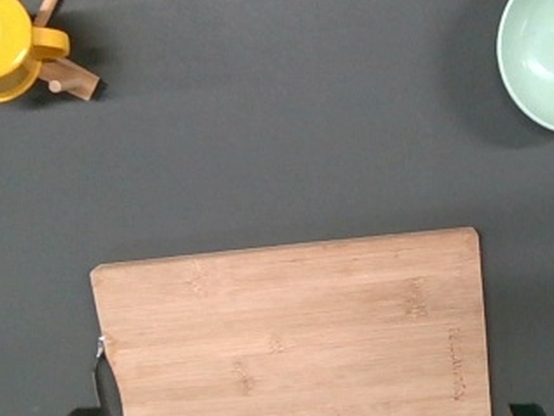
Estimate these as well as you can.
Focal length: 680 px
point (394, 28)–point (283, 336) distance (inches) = 10.8
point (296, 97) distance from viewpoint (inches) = 21.9
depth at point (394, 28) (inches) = 21.0
